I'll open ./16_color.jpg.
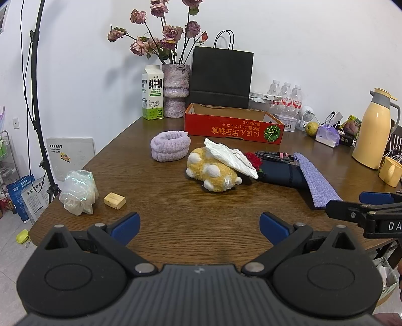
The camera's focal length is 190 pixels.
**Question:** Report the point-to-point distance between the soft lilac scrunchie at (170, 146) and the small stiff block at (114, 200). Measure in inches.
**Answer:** Approximately 6.7 in

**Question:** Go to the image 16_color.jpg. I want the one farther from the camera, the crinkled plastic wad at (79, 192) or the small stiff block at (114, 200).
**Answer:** The small stiff block

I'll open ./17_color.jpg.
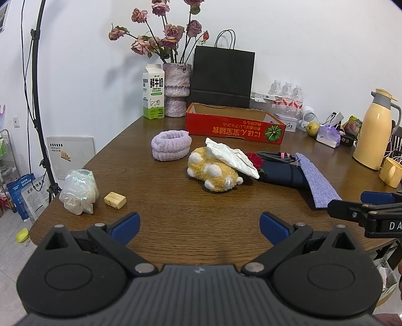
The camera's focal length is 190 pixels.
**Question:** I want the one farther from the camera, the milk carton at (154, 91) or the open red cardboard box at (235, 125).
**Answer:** The milk carton

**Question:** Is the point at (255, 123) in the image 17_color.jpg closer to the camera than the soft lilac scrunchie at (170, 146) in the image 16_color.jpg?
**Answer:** Nope

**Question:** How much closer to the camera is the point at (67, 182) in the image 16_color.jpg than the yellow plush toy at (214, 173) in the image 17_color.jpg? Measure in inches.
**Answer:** 2.9 in

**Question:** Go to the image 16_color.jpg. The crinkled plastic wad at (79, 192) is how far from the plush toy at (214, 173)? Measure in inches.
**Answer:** Approximately 8.1 in

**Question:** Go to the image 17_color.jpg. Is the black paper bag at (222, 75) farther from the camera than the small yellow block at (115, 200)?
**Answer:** Yep

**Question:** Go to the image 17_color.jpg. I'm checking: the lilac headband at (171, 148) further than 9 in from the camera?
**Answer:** Yep

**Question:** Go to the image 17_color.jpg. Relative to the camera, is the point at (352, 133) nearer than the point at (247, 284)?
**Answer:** Nope

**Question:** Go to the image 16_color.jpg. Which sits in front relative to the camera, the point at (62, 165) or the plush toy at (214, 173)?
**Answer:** The plush toy at (214, 173)

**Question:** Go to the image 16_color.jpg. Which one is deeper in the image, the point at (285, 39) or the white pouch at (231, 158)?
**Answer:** The point at (285, 39)

